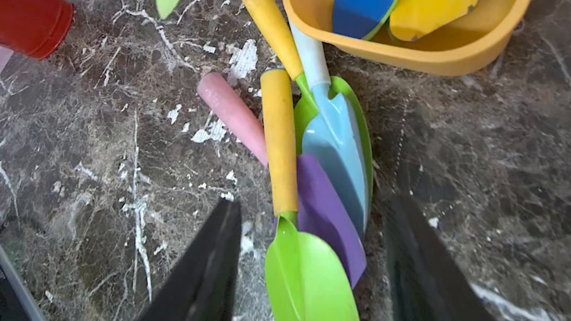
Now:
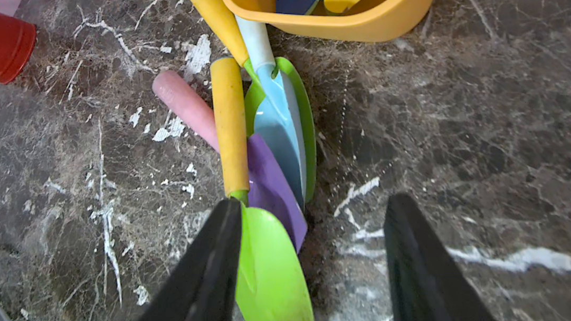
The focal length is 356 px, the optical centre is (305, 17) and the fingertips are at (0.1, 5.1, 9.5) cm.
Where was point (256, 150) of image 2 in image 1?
[307, 170]
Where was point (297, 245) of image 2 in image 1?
[353, 279]
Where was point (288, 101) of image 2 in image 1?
[347, 126]
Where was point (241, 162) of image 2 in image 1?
[292, 182]
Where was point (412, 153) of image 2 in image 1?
[477, 199]
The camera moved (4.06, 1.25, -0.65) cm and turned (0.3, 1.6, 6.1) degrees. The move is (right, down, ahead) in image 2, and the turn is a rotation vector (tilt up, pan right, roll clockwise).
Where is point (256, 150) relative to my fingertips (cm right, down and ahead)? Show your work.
Match in image 1: (307, 170)
Lens distortion: small
Corrected for the turn = (307, 170) rotated by (-0.3, -1.6, -6.1) degrees = (313, 172)
Disparity in x = 313 - 256 = 57 px
Pixels from centre = 313 - 305 = 8 px
Depth = (focal length * move right - pixels from centre * move ahead) / disparity = (356 * 4.06 - 8 * (-0.65)) / 57 = (1445.36 - (-5.2)) / 57 = 1450.56 / 57 = 25.4 cm
Right of the camera ≈ -3.5 cm
Down from the camera ≈ 8.8 cm
From the fingertips = (right, down, depth) - fingertips = (-3.5, 8.8, 25.4) - (0.1, 5.1, 9.5) = (-3.6, 3.7, 15.9) cm
Between the fingers? no
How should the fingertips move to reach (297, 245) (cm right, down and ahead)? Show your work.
Match in image 1: (353, 279)
Lens distortion: small
Corrected for the turn = (353, 279) rotated by (-0.3, -1.6, -6.1) degrees = (371, 275)
Disparity in x = 371 - 297 = 74 px
Pixels from centre = 371 - 305 = 66 px
Depth = (focal length * move right - pixels from centre * move ahead) / disparity = (356 * 4.06 - 66 * (-0.65)) / 74 = (1445.36 - (-42.9)) / 74 = 1488.26 / 74 = 20.1 cm
Right of the camera ≈ -0.4 cm
Down from the camera ≈ 12.1 cm
From the fingertips = (right, down, depth) - fingertips = (-0.4, 12.1, 20.1) - (0.1, 5.1, 9.5) = (-0.5, 7.0, 10.6) cm
Between the fingers? no
